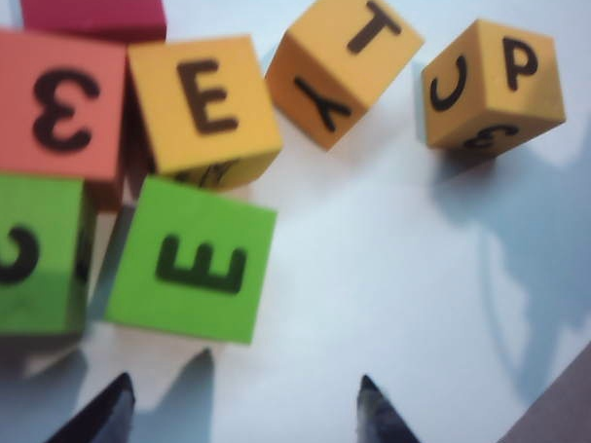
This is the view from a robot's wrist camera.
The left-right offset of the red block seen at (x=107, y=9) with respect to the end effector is 6.0 cm to the left.
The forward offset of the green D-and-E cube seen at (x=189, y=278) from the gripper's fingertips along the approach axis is 6.0 cm.
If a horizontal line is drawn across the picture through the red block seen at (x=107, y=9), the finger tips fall below it.
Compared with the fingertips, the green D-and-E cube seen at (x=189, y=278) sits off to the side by 2.6 cm to the left.
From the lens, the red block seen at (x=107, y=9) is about 16.7 cm away.
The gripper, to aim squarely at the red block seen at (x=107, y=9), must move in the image up.
